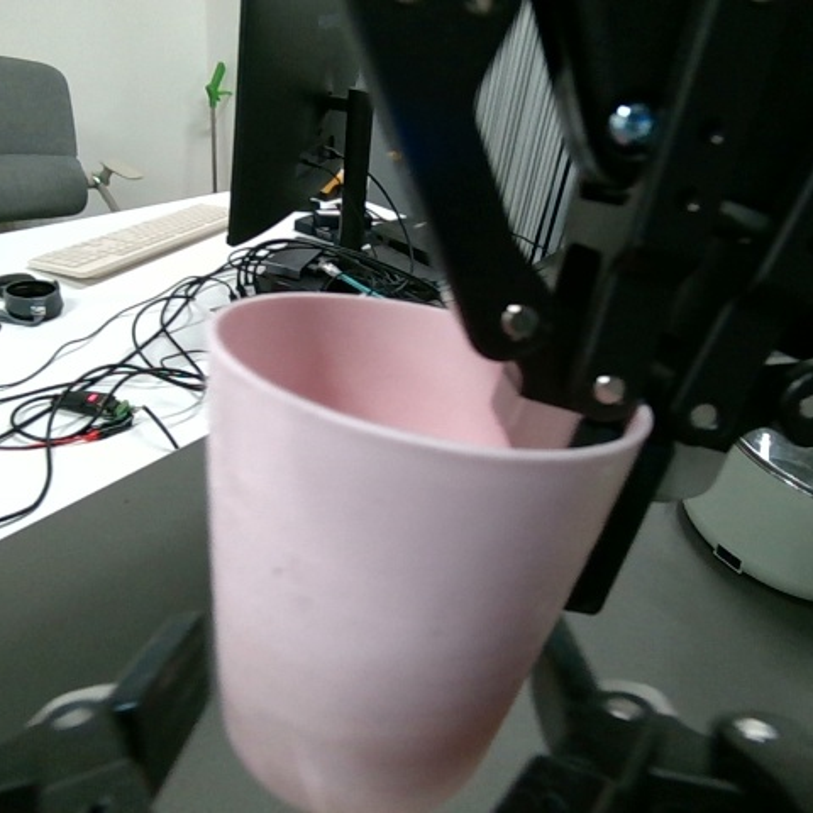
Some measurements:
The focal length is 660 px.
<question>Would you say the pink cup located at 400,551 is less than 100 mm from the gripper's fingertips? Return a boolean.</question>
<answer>true</answer>
